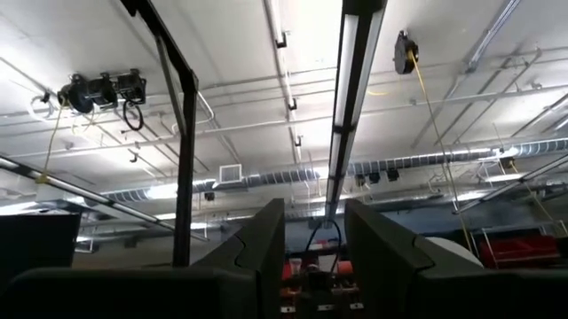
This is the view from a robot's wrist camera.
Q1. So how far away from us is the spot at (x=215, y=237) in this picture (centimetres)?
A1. 556 centimetres

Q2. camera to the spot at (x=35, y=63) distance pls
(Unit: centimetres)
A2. 255 centimetres

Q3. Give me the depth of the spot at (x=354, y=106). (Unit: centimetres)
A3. 207 centimetres

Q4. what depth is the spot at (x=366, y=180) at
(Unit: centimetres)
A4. 463 centimetres

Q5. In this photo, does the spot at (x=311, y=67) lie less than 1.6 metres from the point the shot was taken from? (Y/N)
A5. N

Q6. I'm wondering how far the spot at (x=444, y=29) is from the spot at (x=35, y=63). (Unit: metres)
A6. 3.68 metres

